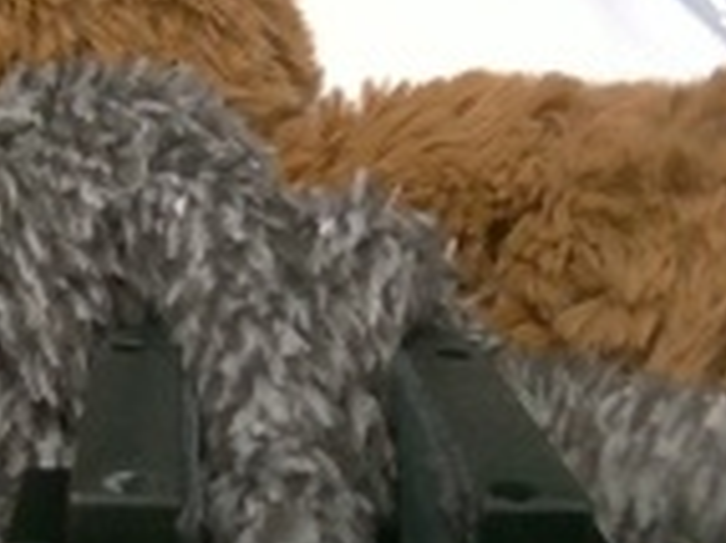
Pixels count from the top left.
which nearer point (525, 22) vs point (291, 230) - point (291, 230)
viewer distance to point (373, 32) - 31.6 centimetres
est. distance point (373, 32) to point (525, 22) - 4.2 centimetres
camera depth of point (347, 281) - 9.8 centimetres
